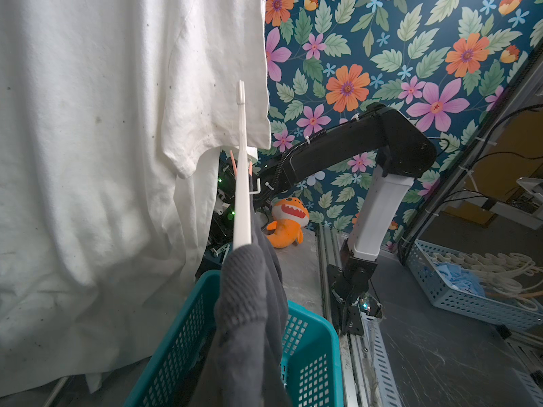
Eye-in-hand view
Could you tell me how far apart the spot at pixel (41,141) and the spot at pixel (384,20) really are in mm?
roughly 789 mm
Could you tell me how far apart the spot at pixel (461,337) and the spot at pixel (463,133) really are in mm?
roughly 540 mm
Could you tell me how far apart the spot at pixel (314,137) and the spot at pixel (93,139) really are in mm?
roughly 351 mm
